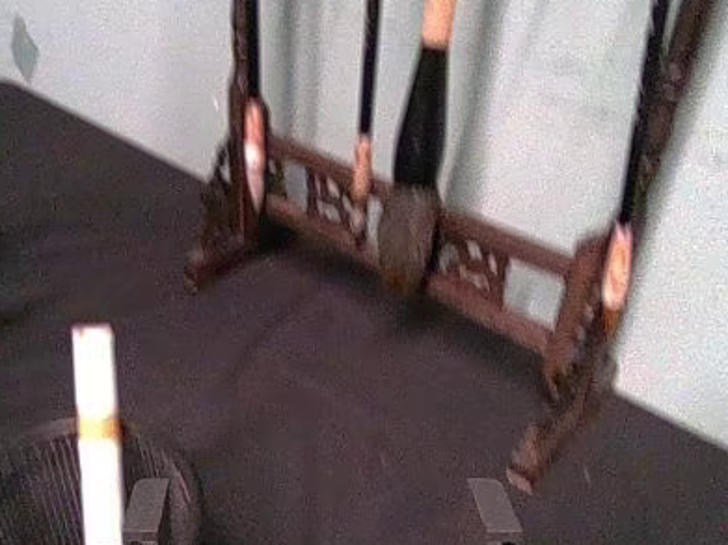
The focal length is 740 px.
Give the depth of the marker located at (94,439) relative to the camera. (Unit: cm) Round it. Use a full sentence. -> The marker located at (94,439) sits 26cm from the camera.
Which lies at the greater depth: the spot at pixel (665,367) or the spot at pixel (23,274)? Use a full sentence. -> Of the two, the spot at pixel (665,367) and the spot at pixel (23,274), the farther is the spot at pixel (23,274).
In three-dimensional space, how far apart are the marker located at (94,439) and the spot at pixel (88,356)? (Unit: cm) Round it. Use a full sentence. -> The estimated distance from the spot at pixel (88,356) to the marker located at (94,439) is 3cm.
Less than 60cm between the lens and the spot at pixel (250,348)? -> yep
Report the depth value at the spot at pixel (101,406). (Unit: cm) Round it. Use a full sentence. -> The camera sees the spot at pixel (101,406) at a depth of 26cm.
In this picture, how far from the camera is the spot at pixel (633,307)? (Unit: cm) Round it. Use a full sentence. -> The distance between the lens and the spot at pixel (633,307) is 42cm.
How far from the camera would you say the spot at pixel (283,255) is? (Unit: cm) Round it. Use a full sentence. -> Looking through the camera, the spot at pixel (283,255) is about 54cm away.
